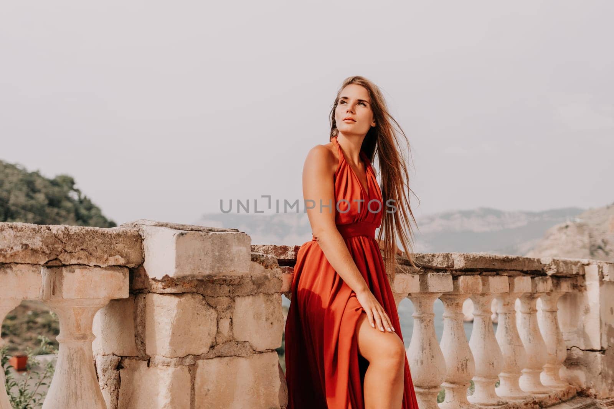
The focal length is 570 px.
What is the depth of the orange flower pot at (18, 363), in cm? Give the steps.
Endpoints: (8, 361), (27, 361)
Actual span ≈ 23.1 cm
Span in the image = 27 − 8 = 19 px
Depth = focal length × actual span ÷ span in the image = 570 × 23.1 ÷ 19 = 693.0 cm
